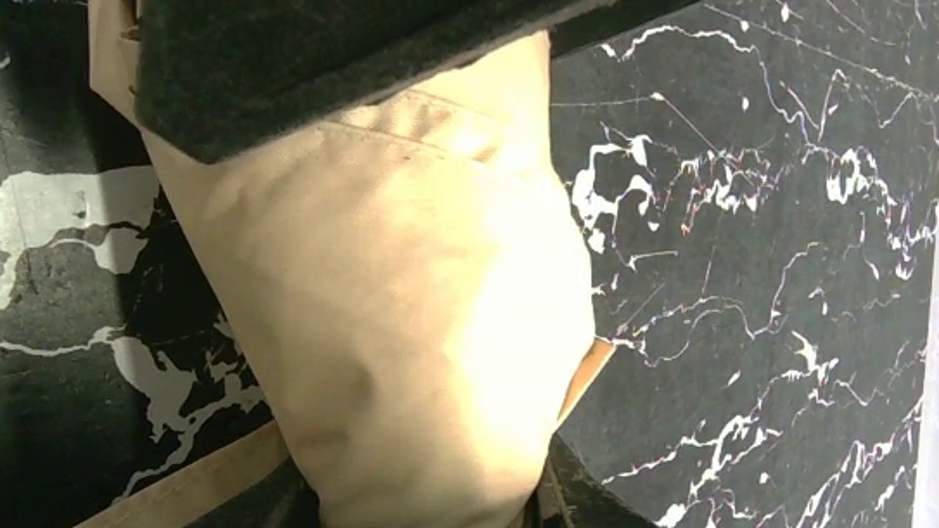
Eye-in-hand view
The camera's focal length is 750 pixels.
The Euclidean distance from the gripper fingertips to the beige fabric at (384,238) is 6 centimeters.
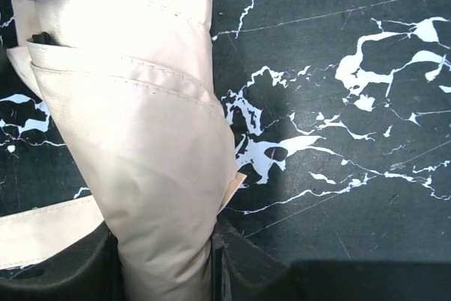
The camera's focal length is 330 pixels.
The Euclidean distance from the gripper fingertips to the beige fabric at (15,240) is 10 centimeters.
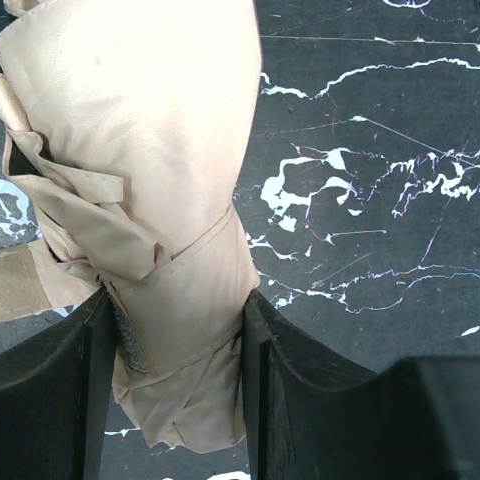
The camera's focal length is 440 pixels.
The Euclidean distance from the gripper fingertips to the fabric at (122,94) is 7 centimeters.
